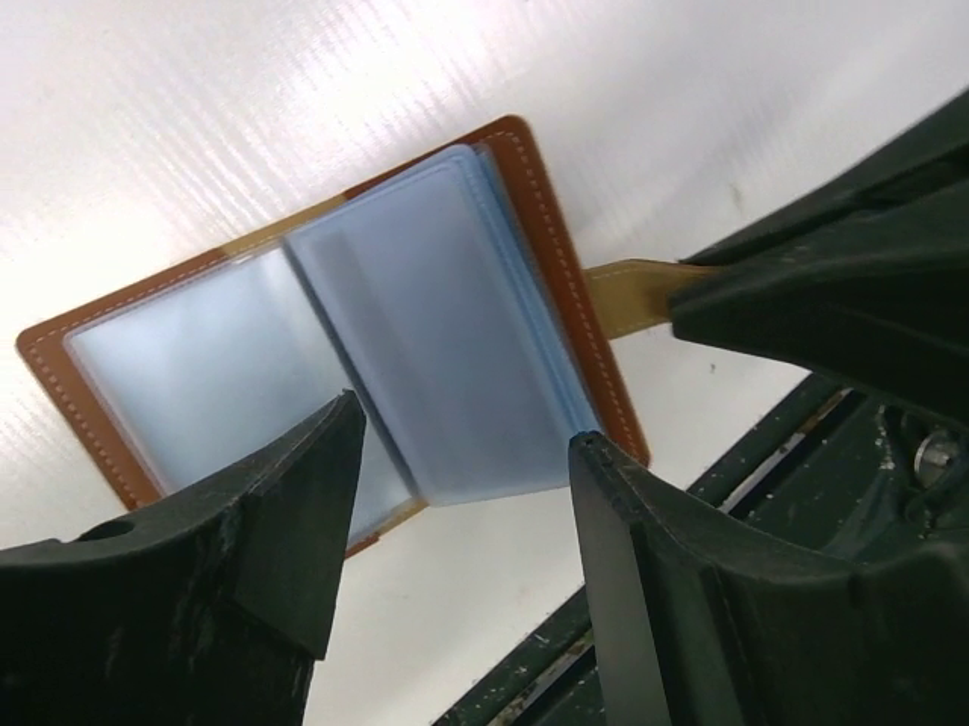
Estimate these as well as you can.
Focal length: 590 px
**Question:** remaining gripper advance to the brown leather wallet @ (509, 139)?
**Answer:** approximately 47 millimeters

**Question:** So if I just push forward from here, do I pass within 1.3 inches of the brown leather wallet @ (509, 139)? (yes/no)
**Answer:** no

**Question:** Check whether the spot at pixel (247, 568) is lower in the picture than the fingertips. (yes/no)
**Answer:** yes

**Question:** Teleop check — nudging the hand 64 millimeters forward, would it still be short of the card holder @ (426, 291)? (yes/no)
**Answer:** no

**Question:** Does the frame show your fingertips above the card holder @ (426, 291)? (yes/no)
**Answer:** no

